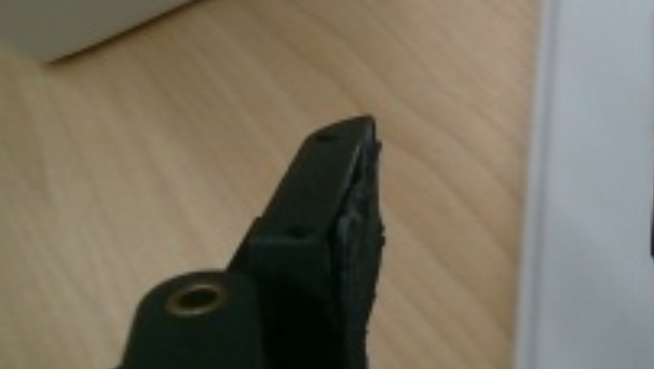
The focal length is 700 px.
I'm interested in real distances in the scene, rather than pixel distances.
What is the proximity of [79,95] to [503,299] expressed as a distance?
0.580 ft

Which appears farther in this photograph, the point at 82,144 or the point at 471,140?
the point at 82,144

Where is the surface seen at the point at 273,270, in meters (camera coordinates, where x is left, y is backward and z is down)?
(0.005, -0.076, 0.009)

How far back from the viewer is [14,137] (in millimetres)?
285

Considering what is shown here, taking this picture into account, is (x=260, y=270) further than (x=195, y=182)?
No

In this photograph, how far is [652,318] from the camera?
0.597ft

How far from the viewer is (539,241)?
19.7cm

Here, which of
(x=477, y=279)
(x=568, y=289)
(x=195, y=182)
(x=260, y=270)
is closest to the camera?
(x=260, y=270)

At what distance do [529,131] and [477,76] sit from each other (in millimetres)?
28

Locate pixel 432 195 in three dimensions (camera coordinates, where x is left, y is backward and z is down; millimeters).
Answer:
(-35, -230, 4)

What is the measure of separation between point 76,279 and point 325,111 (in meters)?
0.099

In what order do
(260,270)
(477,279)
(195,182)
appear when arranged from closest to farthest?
(260,270) → (477,279) → (195,182)

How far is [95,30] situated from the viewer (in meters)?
0.279

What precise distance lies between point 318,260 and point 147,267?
0.606 feet

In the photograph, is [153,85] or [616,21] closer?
[616,21]

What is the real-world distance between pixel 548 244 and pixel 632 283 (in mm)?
25

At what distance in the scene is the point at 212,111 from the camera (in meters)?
0.266

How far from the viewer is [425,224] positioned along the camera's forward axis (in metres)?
0.227

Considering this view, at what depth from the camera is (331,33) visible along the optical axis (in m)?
0.265

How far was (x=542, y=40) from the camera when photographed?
222 mm

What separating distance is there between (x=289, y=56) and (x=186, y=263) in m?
0.082

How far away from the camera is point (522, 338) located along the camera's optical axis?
0.195m

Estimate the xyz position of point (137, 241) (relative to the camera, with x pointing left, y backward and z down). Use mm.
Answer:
(62, -254, 18)
